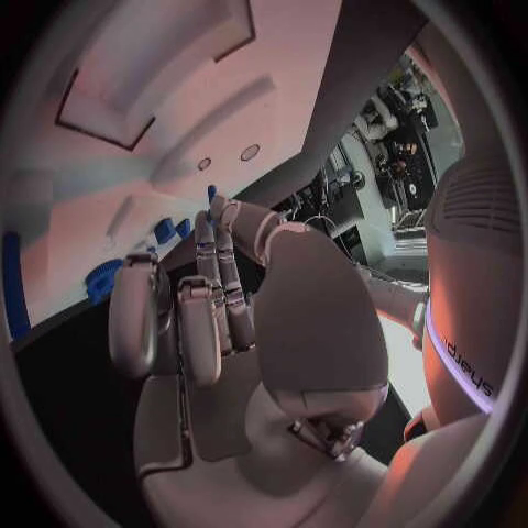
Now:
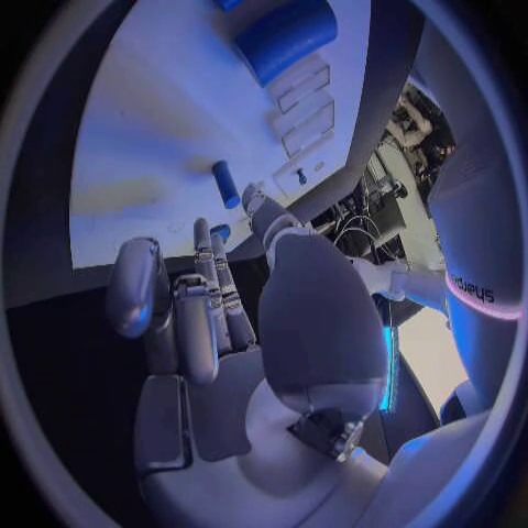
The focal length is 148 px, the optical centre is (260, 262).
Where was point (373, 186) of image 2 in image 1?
[332, 176]
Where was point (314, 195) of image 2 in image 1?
[256, 192]
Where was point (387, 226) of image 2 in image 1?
[345, 215]
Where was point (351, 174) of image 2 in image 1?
[312, 164]
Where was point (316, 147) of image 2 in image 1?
[235, 116]
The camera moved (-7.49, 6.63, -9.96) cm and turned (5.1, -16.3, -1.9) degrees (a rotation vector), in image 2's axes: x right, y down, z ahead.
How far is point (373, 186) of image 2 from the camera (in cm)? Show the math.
Same point in image 1: (332, 176)
Lens distortion: too large to triangulate
Depth ≈ 119.7 cm
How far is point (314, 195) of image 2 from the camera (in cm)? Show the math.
Same point in image 1: (256, 192)
Lens distortion: too large to triangulate
Depth ≈ 39.6 cm
